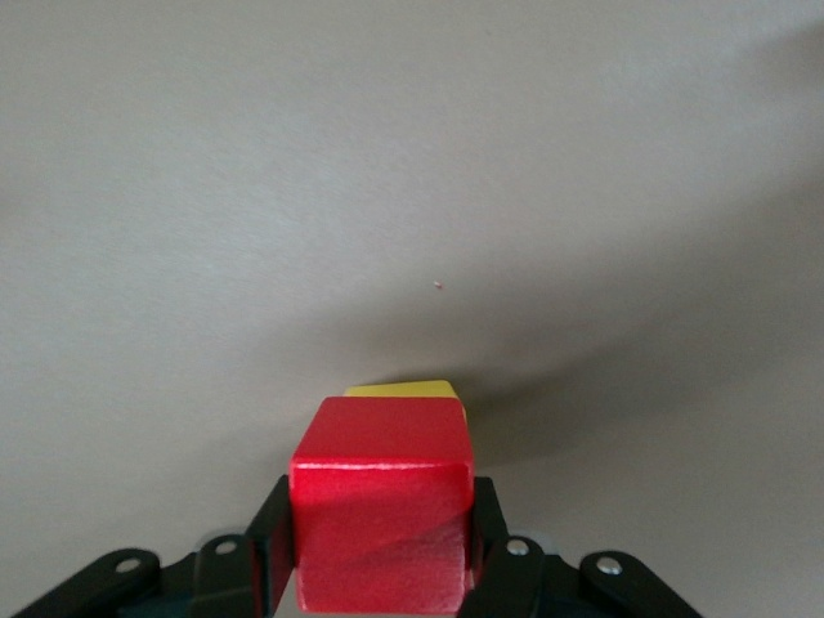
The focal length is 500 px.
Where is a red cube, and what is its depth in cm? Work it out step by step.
Pixel: (381, 470)
Opposite edges: (292, 503), (469, 506)
Size in the image = sqrt((469 - 292)^2 + (506 - 503)^2) = 177 px
Actual size: about 4.9 cm
Distance from the camera = focal length * actual size / size in the image = 500 * 4.9 / 177 = 13.8 cm
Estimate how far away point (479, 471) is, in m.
0.245
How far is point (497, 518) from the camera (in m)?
0.131
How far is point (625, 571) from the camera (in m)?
0.104
